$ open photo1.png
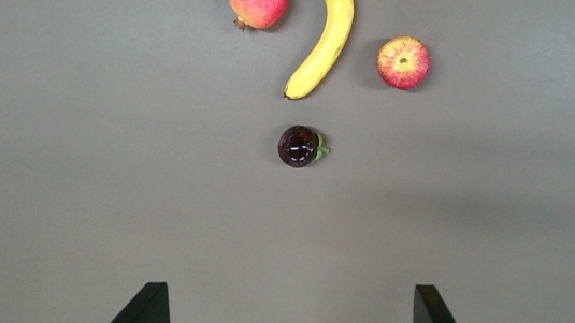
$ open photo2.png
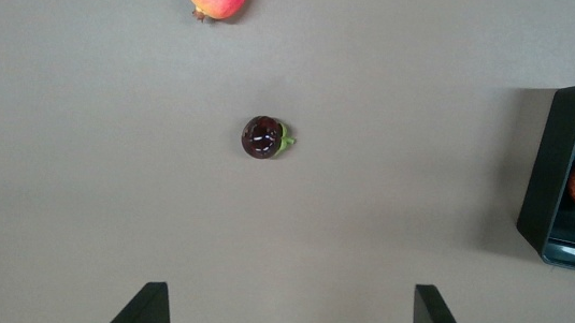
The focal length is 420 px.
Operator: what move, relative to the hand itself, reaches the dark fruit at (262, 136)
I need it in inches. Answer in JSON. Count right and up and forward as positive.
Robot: {"right_in": -2.6, "up_in": 1.7, "forward_in": 16.7}
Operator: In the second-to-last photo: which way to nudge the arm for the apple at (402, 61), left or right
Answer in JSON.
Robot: {"value": "right"}
